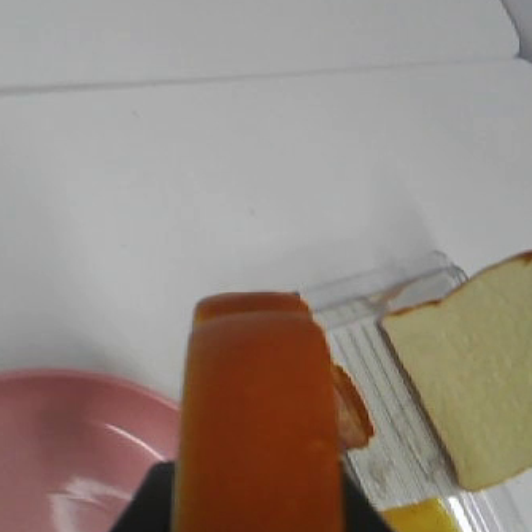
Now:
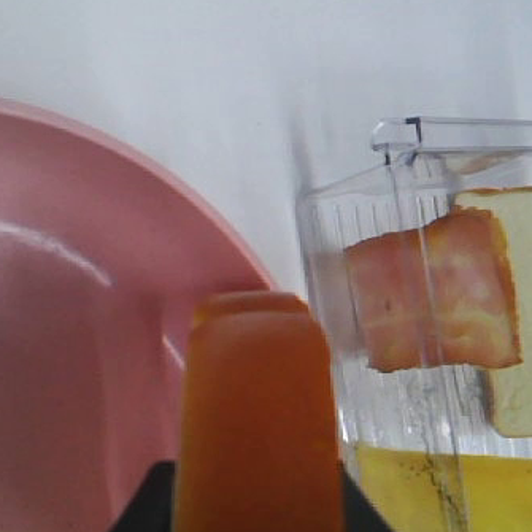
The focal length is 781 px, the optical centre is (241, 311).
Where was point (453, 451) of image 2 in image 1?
hidden
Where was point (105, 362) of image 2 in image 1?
[120, 500]
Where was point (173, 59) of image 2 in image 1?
[134, 297]
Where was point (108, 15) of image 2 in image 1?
[85, 286]
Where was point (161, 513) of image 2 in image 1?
on the gripper
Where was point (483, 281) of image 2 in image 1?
[343, 391]
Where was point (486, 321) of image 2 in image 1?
[355, 416]
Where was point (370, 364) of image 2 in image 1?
hidden
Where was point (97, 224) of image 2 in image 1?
[95, 416]
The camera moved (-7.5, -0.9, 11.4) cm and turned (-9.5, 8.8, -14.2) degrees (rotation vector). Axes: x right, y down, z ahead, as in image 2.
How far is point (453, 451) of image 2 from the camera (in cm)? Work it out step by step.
Match in image 1: hidden, so can't triangulate
Depth ~ 23.7 cm
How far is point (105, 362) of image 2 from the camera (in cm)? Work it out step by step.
Match in image 1: (120, 500)
Lens distortion: small
With the camera's turn undone = (120, 500) rotated by (9.5, -8.8, 14.2) degrees = (-30, 322)
Disparity in x = -30 - 105 = -135 px
Pixels from centre = -30 - 241 = -271 px
Depth = (focal length * move right - pixels from centre * move ahead) / disparity = (781 * (-7.5) - (-271) * 11.4) / (-135) = (-5857.5 - (-3089.4)) / (-135) = -2768.1 / (-135) = 20.5 cm
